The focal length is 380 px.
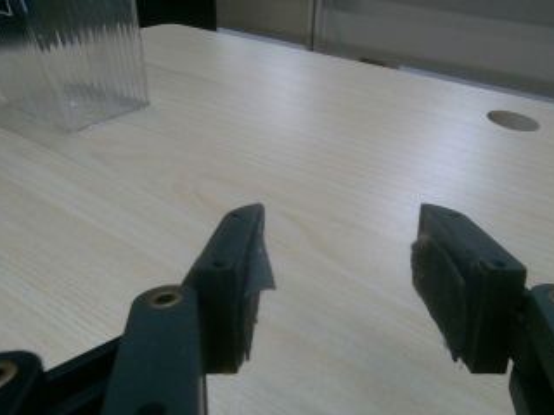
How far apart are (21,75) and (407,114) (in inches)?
13.03

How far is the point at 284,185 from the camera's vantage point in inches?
10.18

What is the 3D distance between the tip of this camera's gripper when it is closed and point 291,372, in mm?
74

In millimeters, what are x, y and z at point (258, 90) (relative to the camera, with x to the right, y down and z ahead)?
(-18, -123, 399)

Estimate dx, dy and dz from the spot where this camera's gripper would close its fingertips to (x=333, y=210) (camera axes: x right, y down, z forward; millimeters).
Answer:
(18, -5, 126)

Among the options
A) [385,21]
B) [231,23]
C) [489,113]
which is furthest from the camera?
[231,23]

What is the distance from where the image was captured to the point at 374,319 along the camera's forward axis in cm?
17.2

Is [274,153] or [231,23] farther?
[231,23]

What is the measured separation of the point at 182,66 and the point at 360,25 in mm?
1364

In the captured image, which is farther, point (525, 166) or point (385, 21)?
point (385, 21)

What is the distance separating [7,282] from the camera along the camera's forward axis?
188 millimetres

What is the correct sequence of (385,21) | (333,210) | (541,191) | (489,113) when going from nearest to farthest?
(333,210), (541,191), (489,113), (385,21)

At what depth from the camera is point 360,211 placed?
236 mm

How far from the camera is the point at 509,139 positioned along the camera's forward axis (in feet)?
1.064

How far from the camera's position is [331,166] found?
0.279 m

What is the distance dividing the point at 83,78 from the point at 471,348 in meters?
0.323

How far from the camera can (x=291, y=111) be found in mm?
358

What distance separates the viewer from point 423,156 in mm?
295

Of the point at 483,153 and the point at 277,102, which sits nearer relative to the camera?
the point at 483,153

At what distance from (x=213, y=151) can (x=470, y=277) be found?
0.806ft

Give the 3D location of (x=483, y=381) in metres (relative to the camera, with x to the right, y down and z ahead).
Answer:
(0.085, 0.072, 0.148)

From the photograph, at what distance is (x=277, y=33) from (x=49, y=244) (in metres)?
1.815

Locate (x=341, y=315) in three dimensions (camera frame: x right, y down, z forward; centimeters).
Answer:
(3.1, 5.1, 17.4)

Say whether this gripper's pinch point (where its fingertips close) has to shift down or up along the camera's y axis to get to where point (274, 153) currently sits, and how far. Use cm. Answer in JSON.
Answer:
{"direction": "up", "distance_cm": 4.9}

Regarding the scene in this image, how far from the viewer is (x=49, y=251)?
0.205 meters

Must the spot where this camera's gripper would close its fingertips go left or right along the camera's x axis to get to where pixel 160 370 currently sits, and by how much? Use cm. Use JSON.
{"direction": "left", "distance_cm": 3.3}

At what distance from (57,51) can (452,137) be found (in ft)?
1.049
